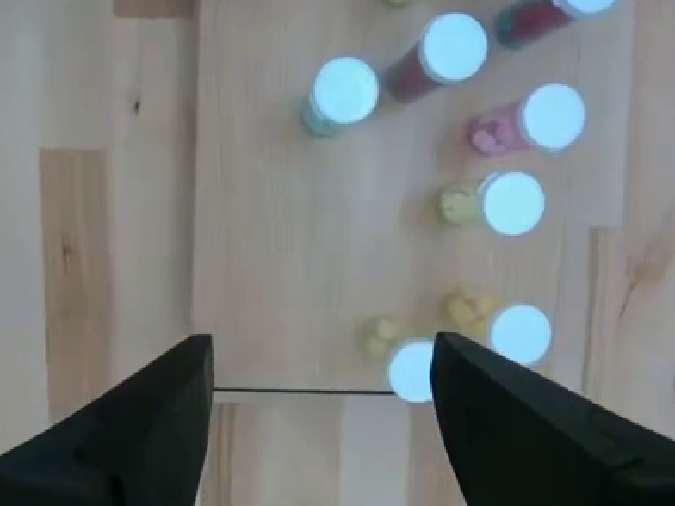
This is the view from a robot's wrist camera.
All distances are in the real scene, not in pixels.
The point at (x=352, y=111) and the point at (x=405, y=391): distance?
0.119 m.

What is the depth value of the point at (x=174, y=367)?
0.085 m.

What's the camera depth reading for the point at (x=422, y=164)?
0.299 m.

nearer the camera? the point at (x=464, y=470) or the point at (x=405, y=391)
The point at (x=464, y=470).

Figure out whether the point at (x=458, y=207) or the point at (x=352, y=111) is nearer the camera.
The point at (x=352, y=111).

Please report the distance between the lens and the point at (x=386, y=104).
0.293 m.

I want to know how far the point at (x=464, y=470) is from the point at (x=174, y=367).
0.051 m.

